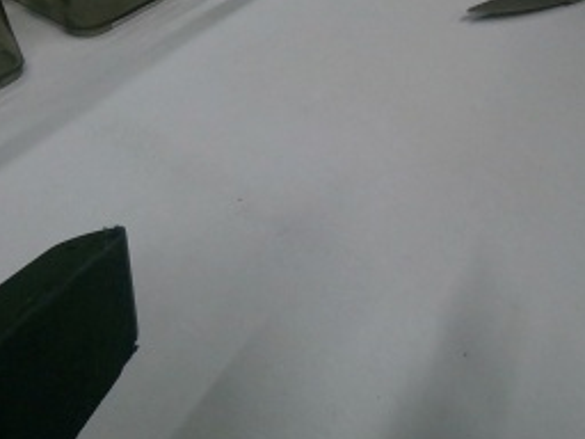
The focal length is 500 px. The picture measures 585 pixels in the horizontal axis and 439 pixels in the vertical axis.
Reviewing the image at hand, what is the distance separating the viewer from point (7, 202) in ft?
0.504

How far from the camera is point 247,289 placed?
0.462 ft

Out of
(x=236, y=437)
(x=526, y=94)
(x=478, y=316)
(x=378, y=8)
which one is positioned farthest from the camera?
(x=378, y=8)

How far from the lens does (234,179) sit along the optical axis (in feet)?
0.543

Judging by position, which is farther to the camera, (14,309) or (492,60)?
(492,60)

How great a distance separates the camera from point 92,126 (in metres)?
0.175

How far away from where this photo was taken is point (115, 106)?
0.183 meters

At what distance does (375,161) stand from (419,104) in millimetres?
40

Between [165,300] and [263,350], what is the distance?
30 mm

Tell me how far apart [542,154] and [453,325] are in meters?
0.088

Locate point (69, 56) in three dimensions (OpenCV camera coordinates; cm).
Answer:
(-8.6, -6.4, 19.8)

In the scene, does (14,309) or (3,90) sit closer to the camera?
(14,309)

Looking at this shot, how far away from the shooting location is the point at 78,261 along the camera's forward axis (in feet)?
0.246

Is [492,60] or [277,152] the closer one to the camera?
[277,152]

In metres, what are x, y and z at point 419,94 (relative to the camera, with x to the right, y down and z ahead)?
(0.053, -0.051, 0.201)

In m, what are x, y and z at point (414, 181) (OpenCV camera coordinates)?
(0.043, -0.013, 0.171)

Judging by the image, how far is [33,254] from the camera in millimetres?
143

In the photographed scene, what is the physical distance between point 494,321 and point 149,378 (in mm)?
94

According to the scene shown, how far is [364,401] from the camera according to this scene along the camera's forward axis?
123mm

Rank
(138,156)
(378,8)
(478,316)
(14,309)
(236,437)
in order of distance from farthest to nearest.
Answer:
(378,8), (138,156), (478,316), (236,437), (14,309)

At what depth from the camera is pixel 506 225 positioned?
161 millimetres

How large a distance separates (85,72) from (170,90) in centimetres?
3.3

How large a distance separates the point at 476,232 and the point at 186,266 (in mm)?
92
